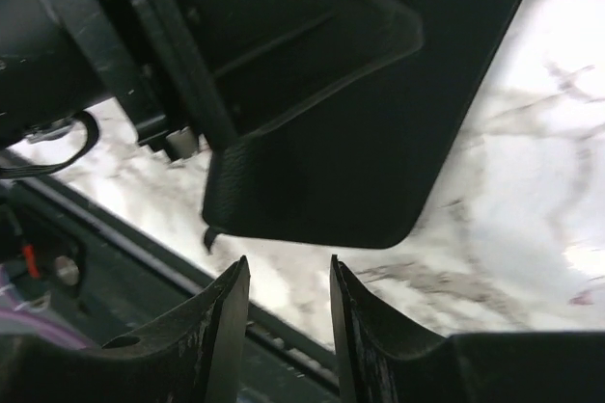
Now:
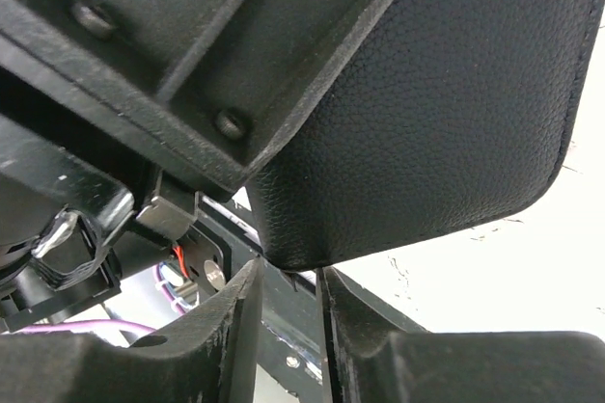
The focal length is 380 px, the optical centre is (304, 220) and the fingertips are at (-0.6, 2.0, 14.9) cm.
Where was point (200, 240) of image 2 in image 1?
[54, 237]
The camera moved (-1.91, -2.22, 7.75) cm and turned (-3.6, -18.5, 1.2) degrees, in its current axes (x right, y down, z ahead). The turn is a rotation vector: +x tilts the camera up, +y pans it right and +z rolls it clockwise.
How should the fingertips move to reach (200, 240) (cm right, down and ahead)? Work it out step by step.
Match in image 1: (54, 237)
Lens distortion: small
Without the rotation = (54, 237) rotated by (3.6, 18.5, -1.2) degrees = (204, 216)
Parallax in y = 216 - 240 = -24 px
Pixels from centre = 216 - 220 = -4 px
Depth = (focal length × move down - pixels from centre × move ahead) / parallax = (380 × (-2.22) - (-4) × 7.75) / (-24) = (-843.6 - (-31)) / (-24) = -812.6 / (-24) = 33.9 cm
Right of the camera = (x - centre x) × depth / focal length = (200 - 304) × 33.9 / 380 = -9.3 cm
Down from the camera = (y - centre y) × depth / focal length = (240 - 220) × 33.9 / 380 = 1.8 cm
Offset = (right, down, depth) - fingertips = (-9.3, 1.8, 33.9) - (-0.6, 2.0, 14.9) = (-8.7, -0.2, 19.0) cm
Between the fingers? no
